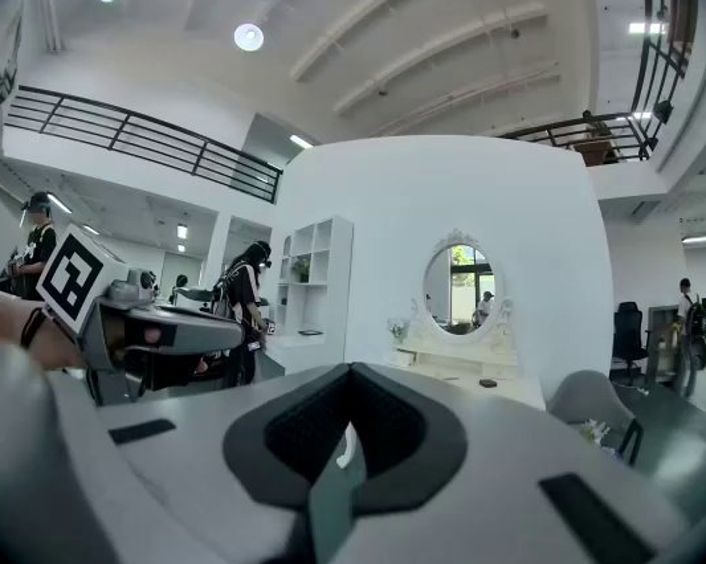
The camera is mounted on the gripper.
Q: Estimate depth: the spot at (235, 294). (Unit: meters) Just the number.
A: 1.451
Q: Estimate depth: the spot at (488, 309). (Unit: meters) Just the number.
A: 1.024
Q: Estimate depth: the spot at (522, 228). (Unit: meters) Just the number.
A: 0.905
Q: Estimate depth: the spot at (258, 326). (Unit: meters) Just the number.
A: 1.576
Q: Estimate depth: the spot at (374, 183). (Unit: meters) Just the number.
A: 1.740
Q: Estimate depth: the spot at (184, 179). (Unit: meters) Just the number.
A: 2.255
